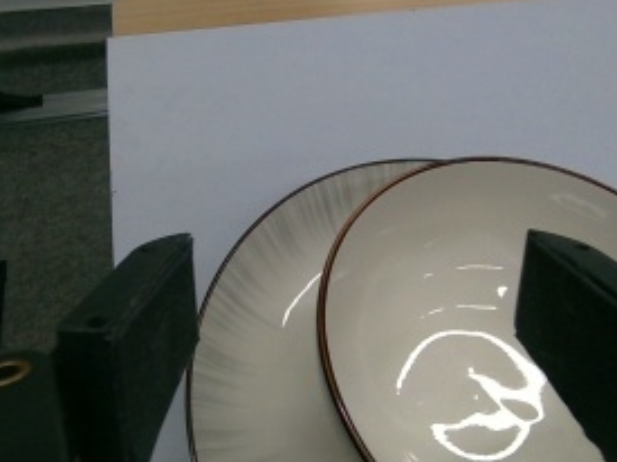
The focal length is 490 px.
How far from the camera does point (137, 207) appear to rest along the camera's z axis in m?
0.226

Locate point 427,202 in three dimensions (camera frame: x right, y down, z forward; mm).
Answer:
(39, -9, 162)

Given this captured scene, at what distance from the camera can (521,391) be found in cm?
18.0

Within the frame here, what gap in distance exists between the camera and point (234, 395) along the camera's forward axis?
0.164m

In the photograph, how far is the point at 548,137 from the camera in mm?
269

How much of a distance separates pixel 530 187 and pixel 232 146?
0.487ft

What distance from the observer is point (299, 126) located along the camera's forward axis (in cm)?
26.3

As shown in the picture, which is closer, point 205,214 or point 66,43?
point 205,214

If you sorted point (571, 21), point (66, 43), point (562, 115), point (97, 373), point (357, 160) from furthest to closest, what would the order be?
point (66, 43) > point (571, 21) > point (562, 115) > point (357, 160) > point (97, 373)

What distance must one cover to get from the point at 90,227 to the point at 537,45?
0.893m

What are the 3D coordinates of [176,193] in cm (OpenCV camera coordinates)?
(-6.3, -1.8, 23.2)

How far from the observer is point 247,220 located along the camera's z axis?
0.739ft

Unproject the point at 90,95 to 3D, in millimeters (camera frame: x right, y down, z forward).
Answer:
(-541, -338, 1209)

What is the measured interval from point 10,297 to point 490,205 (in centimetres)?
95.2

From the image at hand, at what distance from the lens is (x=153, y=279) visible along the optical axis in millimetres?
80

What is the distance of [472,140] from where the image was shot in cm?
26.5

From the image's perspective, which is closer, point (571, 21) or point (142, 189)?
point (142, 189)

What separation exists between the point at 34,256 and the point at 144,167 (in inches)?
32.72

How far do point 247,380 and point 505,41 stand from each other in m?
0.276

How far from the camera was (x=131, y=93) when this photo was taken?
0.272 metres

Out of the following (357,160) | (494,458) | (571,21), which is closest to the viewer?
(494,458)

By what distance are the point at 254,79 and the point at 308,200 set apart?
0.118 meters

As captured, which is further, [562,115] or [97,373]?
[562,115]
